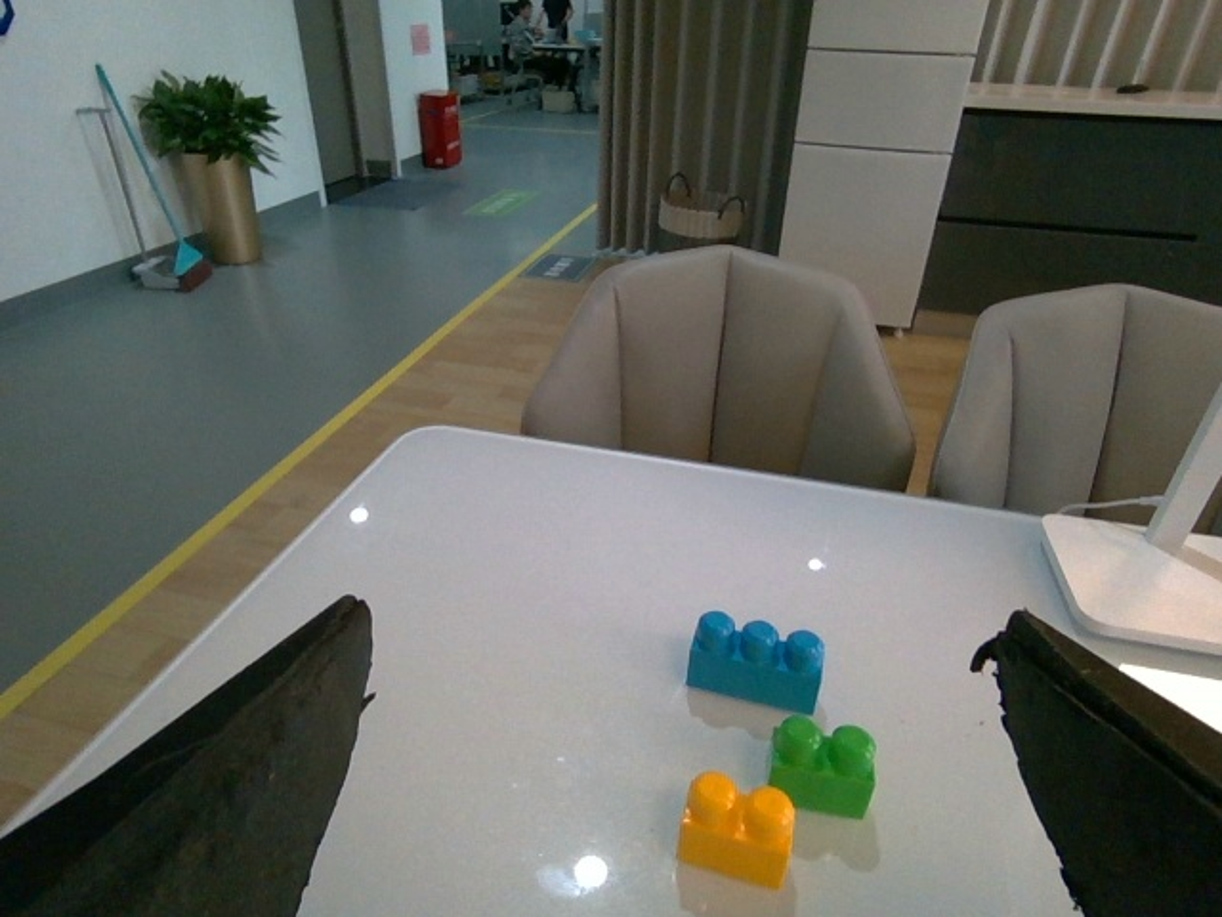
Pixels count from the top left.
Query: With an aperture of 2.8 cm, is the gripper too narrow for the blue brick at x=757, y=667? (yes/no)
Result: yes
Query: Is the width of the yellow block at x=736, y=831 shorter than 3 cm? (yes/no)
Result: no
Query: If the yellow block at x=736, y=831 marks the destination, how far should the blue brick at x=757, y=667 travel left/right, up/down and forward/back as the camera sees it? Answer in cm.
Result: left: 3.4; down: 6.3; back: 11.7
